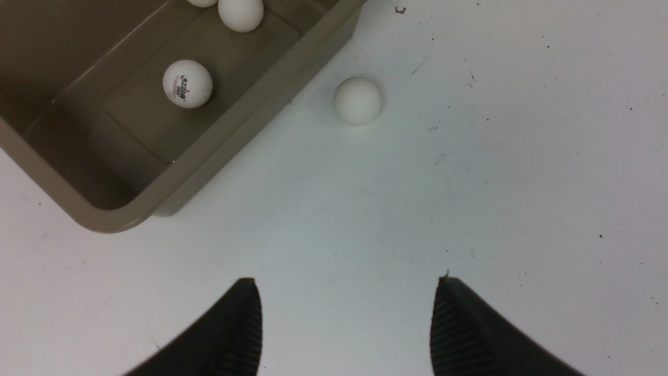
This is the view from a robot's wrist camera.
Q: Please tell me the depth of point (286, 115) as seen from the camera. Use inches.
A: 16.7
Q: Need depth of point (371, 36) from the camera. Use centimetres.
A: 45.0
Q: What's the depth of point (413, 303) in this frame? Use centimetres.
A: 36.0
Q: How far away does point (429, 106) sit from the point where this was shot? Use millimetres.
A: 420
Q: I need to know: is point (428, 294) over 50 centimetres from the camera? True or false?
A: false
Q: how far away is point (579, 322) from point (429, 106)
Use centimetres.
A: 21.1
